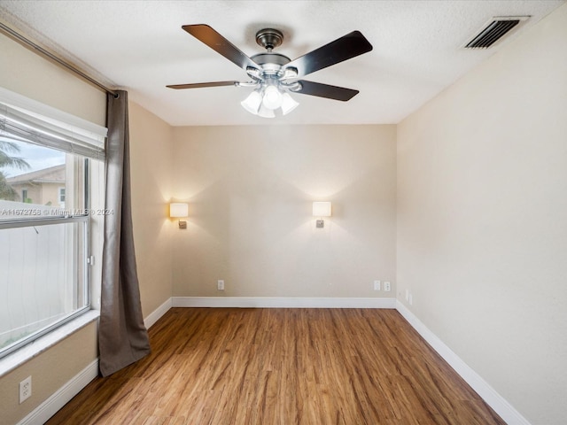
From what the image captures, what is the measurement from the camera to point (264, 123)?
362cm

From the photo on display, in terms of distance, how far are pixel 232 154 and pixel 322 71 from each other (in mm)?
1862

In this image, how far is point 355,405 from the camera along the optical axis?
193 centimetres

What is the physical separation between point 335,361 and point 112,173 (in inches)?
102

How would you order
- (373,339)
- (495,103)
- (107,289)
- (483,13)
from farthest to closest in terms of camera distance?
1. (373,339)
2. (107,289)
3. (495,103)
4. (483,13)

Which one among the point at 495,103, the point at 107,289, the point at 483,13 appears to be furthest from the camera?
the point at 107,289

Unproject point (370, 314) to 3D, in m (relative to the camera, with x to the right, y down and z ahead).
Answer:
(1.11, 1.31, 3.46)

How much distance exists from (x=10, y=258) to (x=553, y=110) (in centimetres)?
333

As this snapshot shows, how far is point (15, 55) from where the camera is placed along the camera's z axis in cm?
161

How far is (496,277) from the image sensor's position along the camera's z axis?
6.23ft

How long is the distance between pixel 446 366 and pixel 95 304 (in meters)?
3.13

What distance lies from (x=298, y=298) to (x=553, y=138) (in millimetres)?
2998

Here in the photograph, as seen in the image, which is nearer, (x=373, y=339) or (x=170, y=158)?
(x=373, y=339)

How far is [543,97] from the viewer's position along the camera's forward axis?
156 cm

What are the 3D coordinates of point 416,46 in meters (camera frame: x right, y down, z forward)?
(0.88, -1.10, 1.80)

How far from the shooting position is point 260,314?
11.4ft

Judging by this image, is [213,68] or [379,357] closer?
[213,68]

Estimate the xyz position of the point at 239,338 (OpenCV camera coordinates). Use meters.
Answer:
(-0.47, 1.34, 2.88)

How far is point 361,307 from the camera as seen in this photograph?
3.66 meters

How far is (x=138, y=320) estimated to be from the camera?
8.39 feet

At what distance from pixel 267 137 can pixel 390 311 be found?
111 inches

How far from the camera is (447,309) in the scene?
2.47m

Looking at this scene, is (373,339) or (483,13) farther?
(373,339)
